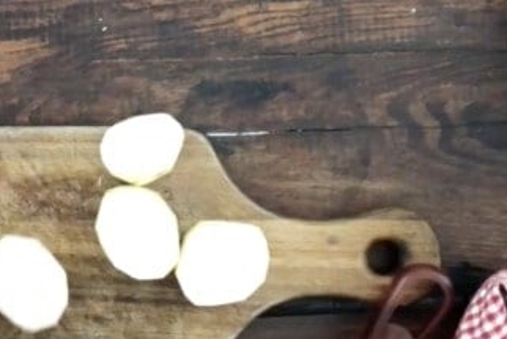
[request] What depth does the camera see the cutting board handle near column 347, row 254 at?
[reply] Looks like 101.8 cm.
[request] what is distance of the surface at column 38, row 278 to the camera
[reply] It's about 98.5 cm away.
[request] What's the straight distance from the cutting board handle near column 347, row 254 over to the surface at column 38, row 278?
[reply] The distance is about 19.1 cm.
[request] Quick one: depth of the surface at column 392, row 144?
[reply] I'd say 104.5 cm.
[request] is the camera less than 66 cm away from the surface at column 145, row 335
[reply] no
[request] distance from camera to the surface at column 405, row 13?
[reply] Estimated at 105.1 cm.
[request] Let me check the distance from the surface at column 405, row 13 to the surface at column 145, row 335.
[reply] I get 26.1 cm.
